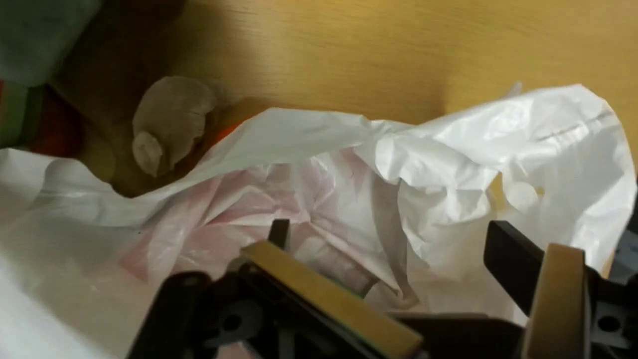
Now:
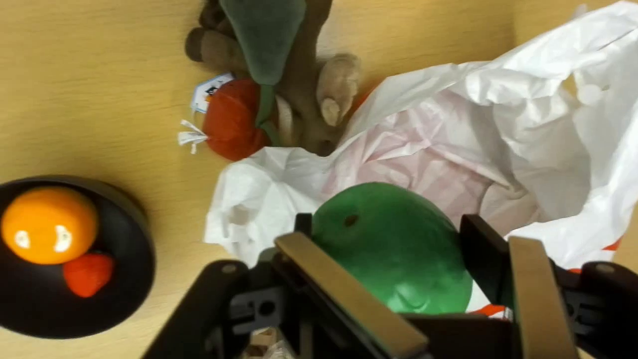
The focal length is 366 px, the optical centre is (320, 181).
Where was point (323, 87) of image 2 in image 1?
[145, 114]
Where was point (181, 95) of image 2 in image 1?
out of view
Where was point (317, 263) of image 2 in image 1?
on the gripper
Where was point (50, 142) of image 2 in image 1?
out of view
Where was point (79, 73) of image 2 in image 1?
out of view
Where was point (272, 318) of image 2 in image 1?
on the gripper
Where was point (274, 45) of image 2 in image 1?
[39, 20]
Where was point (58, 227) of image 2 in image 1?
out of view
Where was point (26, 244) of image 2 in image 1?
out of view
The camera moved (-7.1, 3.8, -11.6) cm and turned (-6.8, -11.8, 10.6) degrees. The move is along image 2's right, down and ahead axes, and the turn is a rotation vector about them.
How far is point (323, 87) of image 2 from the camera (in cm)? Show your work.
Match in image 1: (145, 114)
Lens distortion: small
With the camera's turn undone = (145, 114) rotated by (6.8, 11.8, -10.6) degrees = (215, 100)
Disparity in x = 215 − 323 = -108 px
Pixels from centre = 215 − 320 = -105 px
Depth = (focal length × move right − pixels from centre × move ahead) ÷ disparity = (366 × (-7.1) − (-105) × (-11.6)) ÷ (-108) = (-2598.6 − 1218) ÷ (-108) = -3816.6 ÷ (-108) = 35.3 cm
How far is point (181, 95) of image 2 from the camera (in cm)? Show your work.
Match in image 1: out of view, so can't triangulate
Estimated depth ≈ 38.0 cm
